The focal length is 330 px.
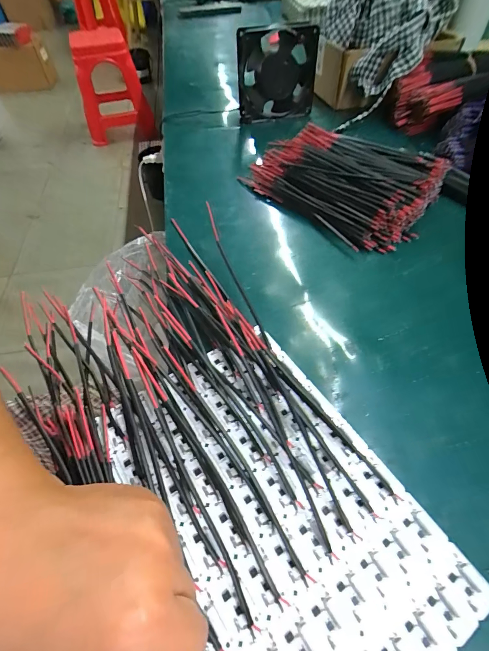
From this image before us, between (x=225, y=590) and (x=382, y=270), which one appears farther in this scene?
(x=382, y=270)

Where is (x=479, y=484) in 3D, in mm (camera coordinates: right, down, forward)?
(165, 112, 233)

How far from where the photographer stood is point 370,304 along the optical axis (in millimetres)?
330

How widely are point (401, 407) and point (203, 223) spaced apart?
29.4 cm

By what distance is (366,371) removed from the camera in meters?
0.287

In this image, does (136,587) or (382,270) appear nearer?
(136,587)

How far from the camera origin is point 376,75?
0.533 m

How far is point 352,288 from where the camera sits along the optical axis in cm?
34.2

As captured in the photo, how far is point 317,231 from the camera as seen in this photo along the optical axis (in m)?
0.401

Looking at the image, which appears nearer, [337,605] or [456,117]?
[337,605]

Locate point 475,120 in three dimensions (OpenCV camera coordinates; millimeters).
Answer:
(312, -276, 447)

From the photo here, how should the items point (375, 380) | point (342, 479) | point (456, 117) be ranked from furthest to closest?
point (456, 117) → point (375, 380) → point (342, 479)

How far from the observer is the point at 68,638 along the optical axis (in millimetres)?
128

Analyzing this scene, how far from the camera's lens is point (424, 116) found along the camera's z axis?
1.587 feet

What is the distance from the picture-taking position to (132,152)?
1.781 meters

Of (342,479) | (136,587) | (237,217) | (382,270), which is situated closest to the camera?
(136,587)

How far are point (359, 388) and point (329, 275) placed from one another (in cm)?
13.2

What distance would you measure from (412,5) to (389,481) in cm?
69.1

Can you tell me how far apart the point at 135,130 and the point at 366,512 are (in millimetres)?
2085

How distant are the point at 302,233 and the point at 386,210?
9.6cm

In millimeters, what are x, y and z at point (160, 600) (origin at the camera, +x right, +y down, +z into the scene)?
(-35, 116, 140)

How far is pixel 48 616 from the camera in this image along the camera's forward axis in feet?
0.422

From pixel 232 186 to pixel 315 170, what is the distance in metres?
0.111
